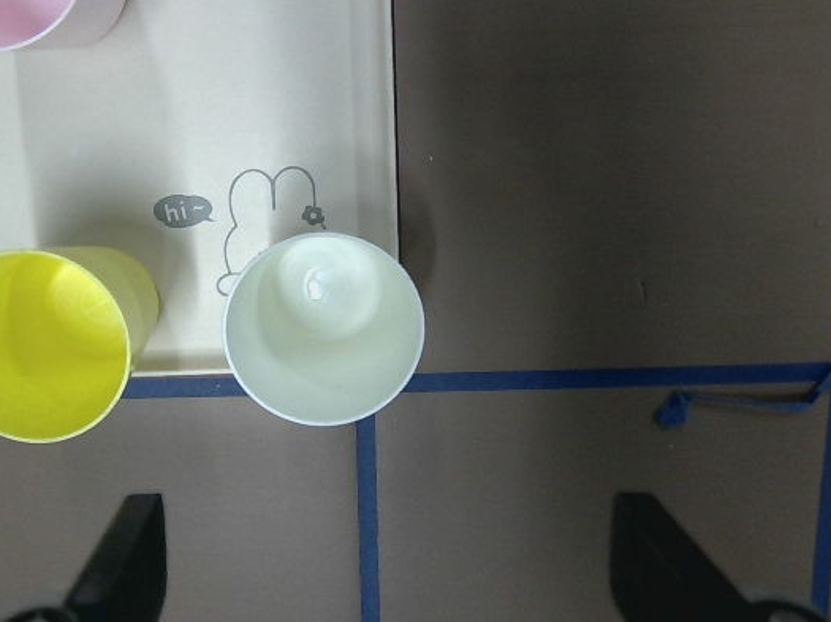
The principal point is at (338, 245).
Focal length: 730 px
Give the coordinates of the IKEA cup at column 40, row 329 relative to where the fingertips meet when the gripper is closed, in centimetres, camera axes x right, y down, z forward. (-14.8, -1.9, 17.4)
